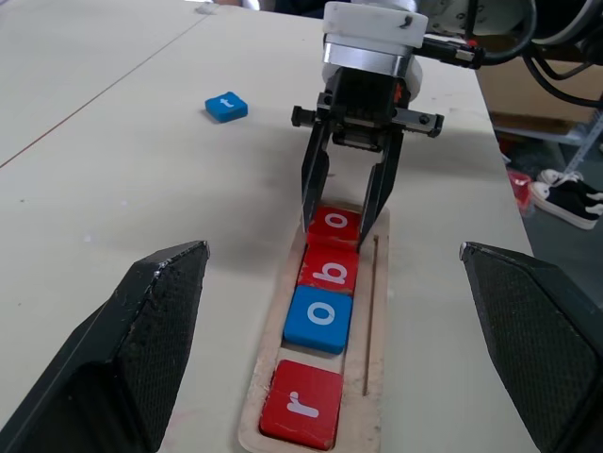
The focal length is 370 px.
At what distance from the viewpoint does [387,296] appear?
0.212 meters

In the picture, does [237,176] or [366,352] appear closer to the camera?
[366,352]

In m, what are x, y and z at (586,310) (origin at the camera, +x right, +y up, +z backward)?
(0.050, -0.014, -0.064)

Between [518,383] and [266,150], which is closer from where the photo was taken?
[518,383]

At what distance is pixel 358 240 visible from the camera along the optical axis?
8.94 inches

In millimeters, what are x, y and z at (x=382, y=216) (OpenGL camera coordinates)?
(57, 8, -261)

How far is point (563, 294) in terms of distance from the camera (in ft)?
0.223

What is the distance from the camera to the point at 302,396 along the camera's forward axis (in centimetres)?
16.1

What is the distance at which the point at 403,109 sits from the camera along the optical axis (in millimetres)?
220

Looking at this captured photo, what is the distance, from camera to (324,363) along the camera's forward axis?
179mm

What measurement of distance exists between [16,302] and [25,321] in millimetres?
15

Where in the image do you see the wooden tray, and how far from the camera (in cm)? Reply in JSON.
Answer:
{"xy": [372, 378], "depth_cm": 17.6}

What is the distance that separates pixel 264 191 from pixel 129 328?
0.217m

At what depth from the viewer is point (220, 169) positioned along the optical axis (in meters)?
0.290

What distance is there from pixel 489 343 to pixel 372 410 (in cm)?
9.6

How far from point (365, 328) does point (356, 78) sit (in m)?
0.140

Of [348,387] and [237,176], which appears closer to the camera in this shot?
[348,387]

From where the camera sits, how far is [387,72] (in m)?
0.185
